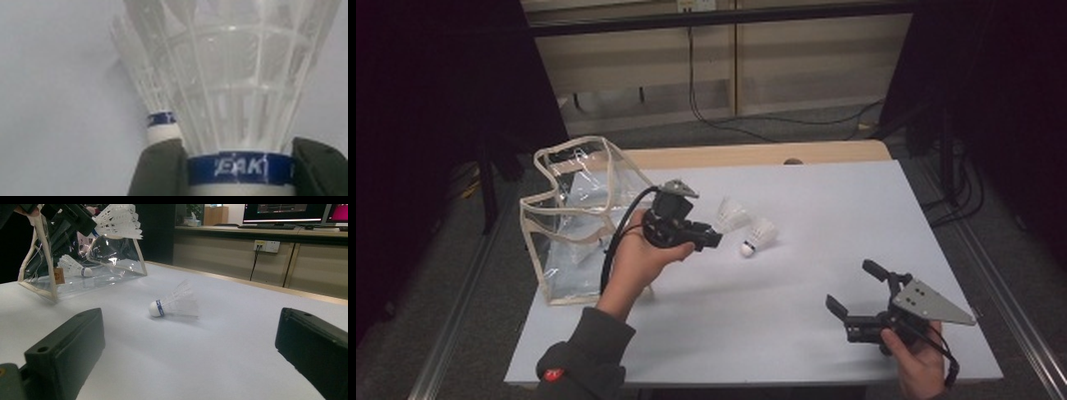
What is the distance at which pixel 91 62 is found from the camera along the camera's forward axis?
284mm

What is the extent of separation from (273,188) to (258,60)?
24 millimetres

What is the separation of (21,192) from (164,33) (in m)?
0.181

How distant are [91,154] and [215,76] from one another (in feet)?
0.601

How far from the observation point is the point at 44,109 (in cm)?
26.0

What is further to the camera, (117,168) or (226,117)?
(117,168)

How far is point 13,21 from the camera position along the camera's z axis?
0.292 meters

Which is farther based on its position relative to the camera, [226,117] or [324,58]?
[324,58]

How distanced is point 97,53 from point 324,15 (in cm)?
22.0

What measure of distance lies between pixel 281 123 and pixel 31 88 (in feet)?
0.703

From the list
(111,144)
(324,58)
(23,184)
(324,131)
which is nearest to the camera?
(23,184)

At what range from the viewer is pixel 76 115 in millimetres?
261

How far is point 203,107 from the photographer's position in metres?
0.079

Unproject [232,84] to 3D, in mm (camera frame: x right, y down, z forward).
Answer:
(10, -2, 77)

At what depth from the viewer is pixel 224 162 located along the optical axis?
81 mm

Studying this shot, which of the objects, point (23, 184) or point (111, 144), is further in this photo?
point (111, 144)

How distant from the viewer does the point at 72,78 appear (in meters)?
0.275

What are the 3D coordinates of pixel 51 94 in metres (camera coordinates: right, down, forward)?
(-0.071, -0.001, 0.266)

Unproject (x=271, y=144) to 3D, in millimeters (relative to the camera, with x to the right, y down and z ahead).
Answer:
(18, 8, 80)

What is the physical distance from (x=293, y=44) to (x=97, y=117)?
198 mm

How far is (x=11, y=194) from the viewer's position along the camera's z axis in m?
0.229

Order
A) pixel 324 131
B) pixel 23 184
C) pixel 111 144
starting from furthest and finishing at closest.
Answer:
pixel 324 131
pixel 111 144
pixel 23 184

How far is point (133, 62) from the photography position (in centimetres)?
24.5
